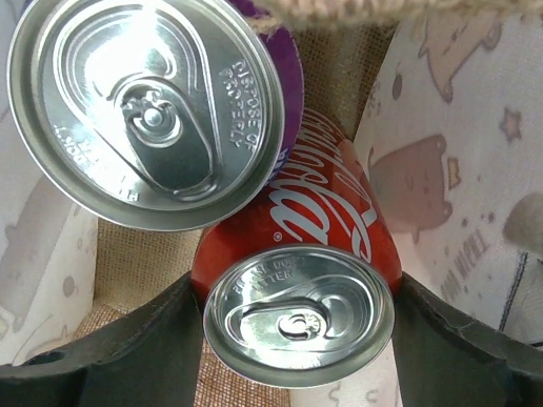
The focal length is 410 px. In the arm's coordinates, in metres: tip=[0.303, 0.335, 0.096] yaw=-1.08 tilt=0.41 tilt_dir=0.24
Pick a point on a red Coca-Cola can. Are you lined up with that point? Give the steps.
Red Coca-Cola can: at (296, 275)
Spot straight below the gripper: (298, 285)
Error right in the image ~ -0.003 m
Error up in the image ~ 0.026 m
Image right, in the arm's axes = (cos(yaw), sin(yaw)) = (cos(-1.08), sin(-1.08)) = (0.471, -0.882)
Image up, in the arm's axes = (-sin(yaw), cos(yaw)) = (0.882, 0.471)
Move = error right * image right + error up * image up = -0.003 * (0.471, -0.882) + 0.026 * (0.882, 0.471) = (0.022, 0.015) m
Goal = tip + move = (0.303, 0.335) + (0.022, 0.015) = (0.325, 0.350) m
Distance to move = sqrt(0.022**2 + 0.015**2) = 0.027 m
Lined up (within 0.02 m)? 0.027 >= 0.02, so no
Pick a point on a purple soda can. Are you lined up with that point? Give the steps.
Purple soda can: at (155, 108)
Spot straight below the gripper: (298, 285)
Error right in the image ~ -0.032 m
Error up in the image ~ 0.069 m
Image right, in the arm's axes = (cos(yaw), sin(yaw)) = (cos(-1.08), sin(-1.08)) = (0.471, -0.882)
Image up, in the arm's axes = (-sin(yaw), cos(yaw)) = (0.882, 0.471)
Move = error right * image right + error up * image up = -0.032 * (0.471, -0.882) + 0.069 * (0.882, 0.471) = (0.046, 0.061) m
Goal = tip + move = (0.303, 0.335) + (0.046, 0.061) = (0.349, 0.396) m
Distance to move = sqrt(0.046**2 + 0.061**2) = 0.076 m
Lined up (within 0.02 m)? 0.076 >= 0.02, so no
